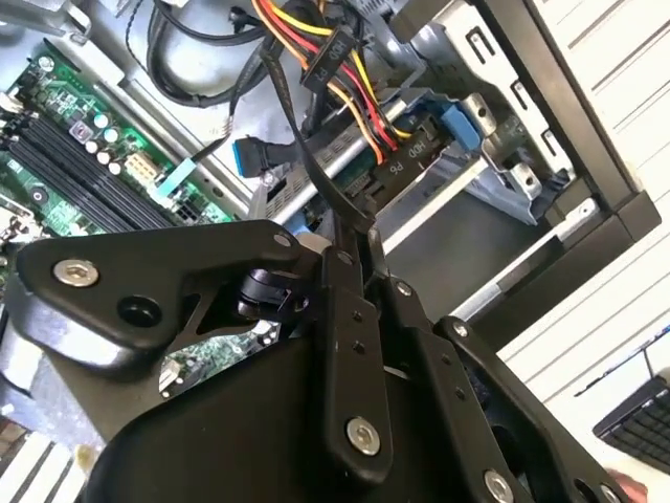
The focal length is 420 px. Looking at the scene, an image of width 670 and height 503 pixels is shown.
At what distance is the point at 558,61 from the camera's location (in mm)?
141

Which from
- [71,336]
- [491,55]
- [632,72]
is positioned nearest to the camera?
[71,336]

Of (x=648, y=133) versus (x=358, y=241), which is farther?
(x=648, y=133)

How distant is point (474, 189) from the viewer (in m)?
0.232

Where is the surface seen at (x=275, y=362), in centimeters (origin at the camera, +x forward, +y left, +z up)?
(8.0, 1.1, -2.1)

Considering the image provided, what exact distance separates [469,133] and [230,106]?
0.165 m

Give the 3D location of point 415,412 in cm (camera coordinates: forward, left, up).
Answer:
(8.2, -1.6, -3.2)

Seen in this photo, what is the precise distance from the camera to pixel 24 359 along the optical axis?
0.220 feet

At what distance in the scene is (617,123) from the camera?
33.8cm

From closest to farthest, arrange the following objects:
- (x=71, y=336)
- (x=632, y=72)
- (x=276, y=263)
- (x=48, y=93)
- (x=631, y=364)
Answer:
(x=71, y=336), (x=276, y=263), (x=48, y=93), (x=632, y=72), (x=631, y=364)

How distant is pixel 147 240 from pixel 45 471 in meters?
0.360

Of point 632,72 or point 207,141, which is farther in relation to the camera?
point 632,72

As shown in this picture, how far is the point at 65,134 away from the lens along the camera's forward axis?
0.886 ft

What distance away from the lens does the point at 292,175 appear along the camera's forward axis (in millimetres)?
216

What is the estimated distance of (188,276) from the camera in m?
0.082

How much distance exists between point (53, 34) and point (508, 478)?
30.8cm

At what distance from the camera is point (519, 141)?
163 millimetres

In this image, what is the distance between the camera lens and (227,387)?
6.9 centimetres

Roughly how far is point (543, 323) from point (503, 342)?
262mm

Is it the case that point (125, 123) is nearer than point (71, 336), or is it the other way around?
point (71, 336)

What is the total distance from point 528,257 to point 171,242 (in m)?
0.145

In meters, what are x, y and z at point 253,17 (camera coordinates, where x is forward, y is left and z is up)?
(0.270, 0.053, 0.153)

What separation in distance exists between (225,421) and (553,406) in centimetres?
48.6
